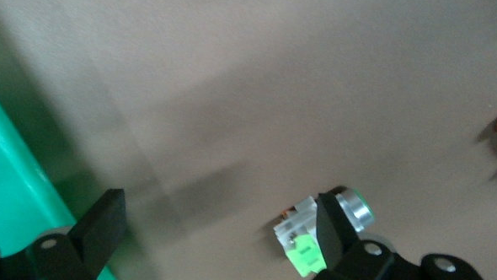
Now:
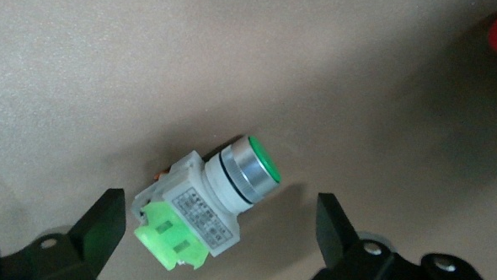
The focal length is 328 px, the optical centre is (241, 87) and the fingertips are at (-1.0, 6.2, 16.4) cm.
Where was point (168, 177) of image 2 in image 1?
[301, 216]
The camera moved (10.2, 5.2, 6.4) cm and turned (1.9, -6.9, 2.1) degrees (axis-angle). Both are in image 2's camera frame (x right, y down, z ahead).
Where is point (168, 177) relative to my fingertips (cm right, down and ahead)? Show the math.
Match in image 1: (301, 216)
Lens distortion: small
Corrected for the turn = (301, 216) rotated by (-1.9, 6.9, -2.1) degrees = (349, 230)
Parallax in x = 349 - 168 = 181 px
Pixels from centre = 349 - 241 = 108 px
Depth = (focal length × move right - pixels from centre × move ahead) / parallax = (328 × 10.2 - 108 × 6.4) / 181 = (3345.6 - 691.2) / 181 = 2654.4 / 181 = 14.7 cm
Right of the camera = (x - centre x) × depth / focal length = (168 - 241) × 14.7 / 328 = -3.3 cm
Down from the camera = (y - centre y) × depth / focal length = (177 - 87) × 14.7 / 328 = 4.0 cm
Offset = (right, down, depth) - fingertips = (-3.3, 4.0, 14.7) - (-1.0, 6.2, 16.4) = (-2.3, -2.2, -1.7) cm
Between the fingers? no
